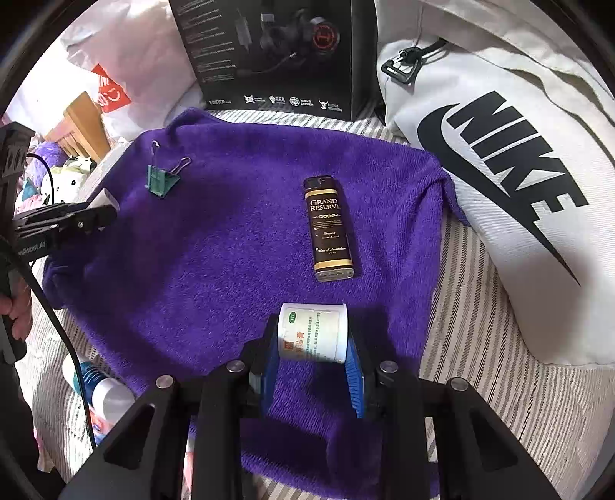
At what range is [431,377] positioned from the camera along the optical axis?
0.117m

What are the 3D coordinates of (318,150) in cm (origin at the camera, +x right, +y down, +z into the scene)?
(0.5, -8.4, 16.6)

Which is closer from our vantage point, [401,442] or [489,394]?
[401,442]

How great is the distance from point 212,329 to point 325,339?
0.078 metres

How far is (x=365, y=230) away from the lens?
6.03 inches

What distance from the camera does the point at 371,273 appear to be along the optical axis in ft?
0.463

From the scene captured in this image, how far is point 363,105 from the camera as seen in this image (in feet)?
0.733

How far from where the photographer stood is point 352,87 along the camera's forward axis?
18.4 cm

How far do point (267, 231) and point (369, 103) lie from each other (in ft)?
0.677

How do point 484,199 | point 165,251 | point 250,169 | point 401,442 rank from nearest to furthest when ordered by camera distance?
point 401,442
point 484,199
point 165,251
point 250,169

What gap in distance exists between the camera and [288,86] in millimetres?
204

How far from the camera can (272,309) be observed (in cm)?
13.9

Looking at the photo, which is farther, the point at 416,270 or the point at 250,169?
the point at 250,169

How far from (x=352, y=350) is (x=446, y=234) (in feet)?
0.391

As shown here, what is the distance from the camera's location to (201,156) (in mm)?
205

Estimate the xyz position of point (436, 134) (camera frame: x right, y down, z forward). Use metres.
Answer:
(0.085, -0.088, 0.130)

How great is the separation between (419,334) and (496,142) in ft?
0.372

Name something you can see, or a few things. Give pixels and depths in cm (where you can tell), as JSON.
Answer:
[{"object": "lighter", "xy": [328, 228], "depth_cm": 14.8}, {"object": "blue-and-white bottle", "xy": [96, 385]}, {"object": "small white jar", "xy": [313, 332], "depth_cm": 10.2}]
